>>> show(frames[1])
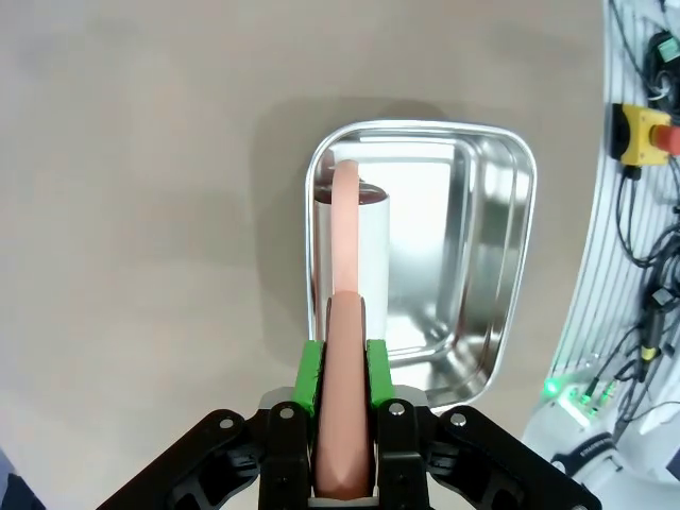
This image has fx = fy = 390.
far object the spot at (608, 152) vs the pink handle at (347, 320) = The spot at (608, 152)
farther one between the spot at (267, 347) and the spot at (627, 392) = The spot at (627, 392)
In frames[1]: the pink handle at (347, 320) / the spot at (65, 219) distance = 19.4 cm
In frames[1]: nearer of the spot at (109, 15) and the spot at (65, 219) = The spot at (109, 15)
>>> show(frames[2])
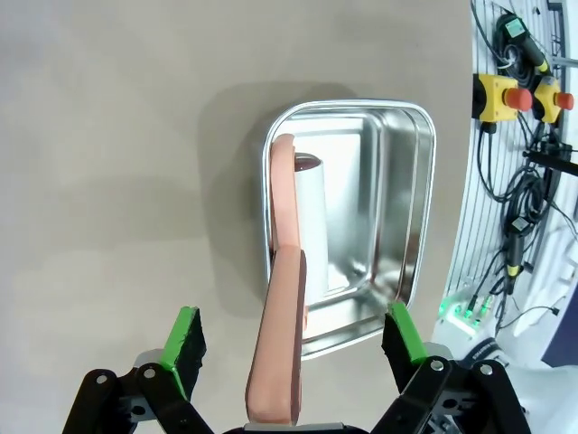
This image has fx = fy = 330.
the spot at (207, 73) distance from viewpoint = 19.2 cm
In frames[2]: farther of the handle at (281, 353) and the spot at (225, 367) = The spot at (225, 367)
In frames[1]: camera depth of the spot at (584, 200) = 27.1 cm
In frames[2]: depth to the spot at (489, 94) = 43.2 cm
